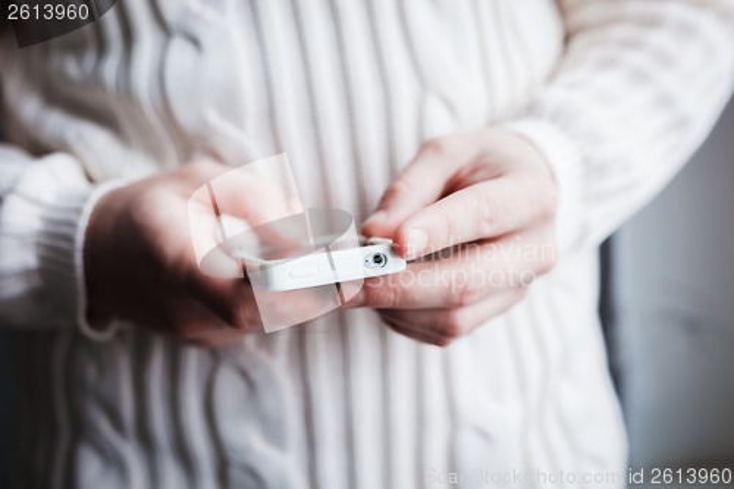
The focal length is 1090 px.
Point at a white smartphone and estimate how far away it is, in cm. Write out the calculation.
Location: (328, 266)
Edges: (250, 278), (402, 259)
Span in pixels = √((402 - 250)² + (278 - 259)²) = 153 px
Real span ≈ 5.7 cm
Distance from the camera = focal length × real span / span in pixels = 1090 × 5.7 / 153 = 40.6 cm
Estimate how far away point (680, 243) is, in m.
0.53
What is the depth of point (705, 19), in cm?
49.6
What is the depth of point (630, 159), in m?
0.50
